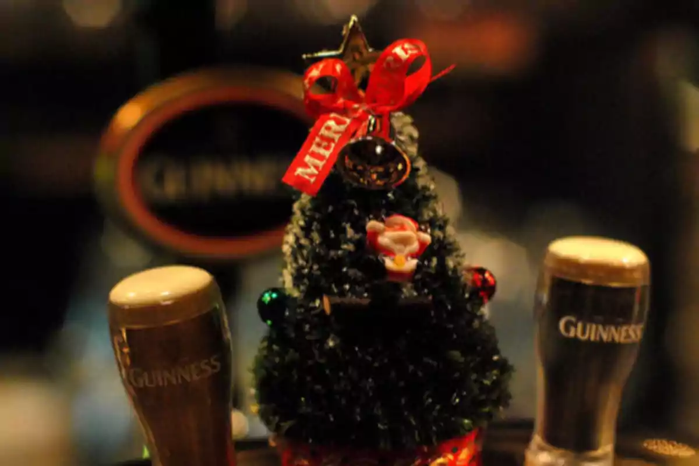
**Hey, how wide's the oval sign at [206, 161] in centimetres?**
11.7 centimetres

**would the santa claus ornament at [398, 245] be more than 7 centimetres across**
no

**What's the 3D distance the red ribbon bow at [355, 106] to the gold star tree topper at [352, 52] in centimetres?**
2.8 centimetres

